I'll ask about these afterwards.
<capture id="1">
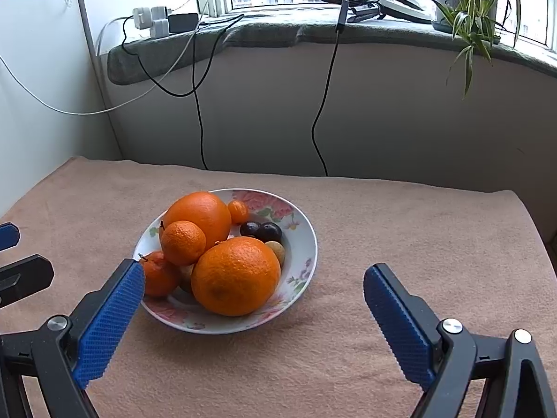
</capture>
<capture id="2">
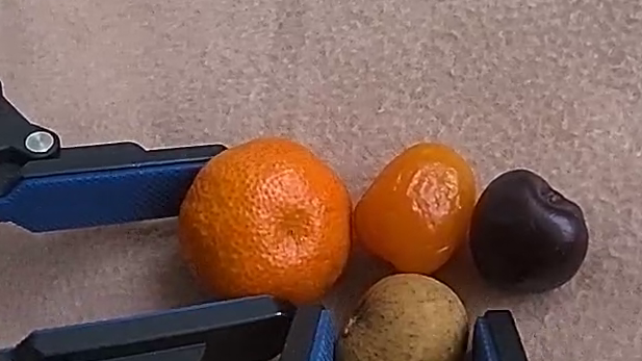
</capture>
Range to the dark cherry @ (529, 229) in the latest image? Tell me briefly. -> Somewhere near 11.9 cm.
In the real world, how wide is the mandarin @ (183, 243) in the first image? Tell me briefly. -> 3.6 cm wide.
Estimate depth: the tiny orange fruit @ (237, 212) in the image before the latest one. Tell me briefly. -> Roughly 30.1 cm.
